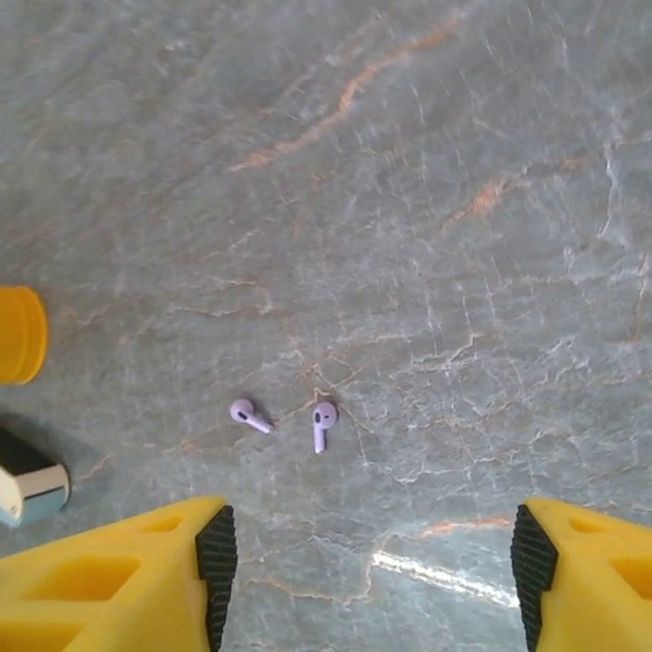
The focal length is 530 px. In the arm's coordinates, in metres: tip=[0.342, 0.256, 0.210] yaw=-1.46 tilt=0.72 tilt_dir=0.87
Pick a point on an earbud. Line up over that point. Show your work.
Earbud: at (241, 408)
Going straight down, the gripper lands at: (577, 409)
Error right in the image: about -0.205 m
Error up in the image: about -0.010 m
Image right, in the arm's axes = (cos(yaw), sin(yaw)) = (cos(-1.46), sin(-1.46)) = (0.111, -0.994)
Image up, in the arm's axes = (-sin(yaw), cos(yaw)) = (0.994, 0.111)
Move = error right * image right + error up * image up = -0.205 * (0.111, -0.994) + (-0.010) * (0.994, 0.111) = (-0.033, 0.203) m
Goal = tip + move = (0.342, 0.256) + (-0.033, 0.203) = (0.309, 0.459) m
Distance to move = sqrt((-0.033)^2 + 0.203^2) = 0.206 m
Already lined up (within 0.02 m)? 0.206 >= 0.02, so no
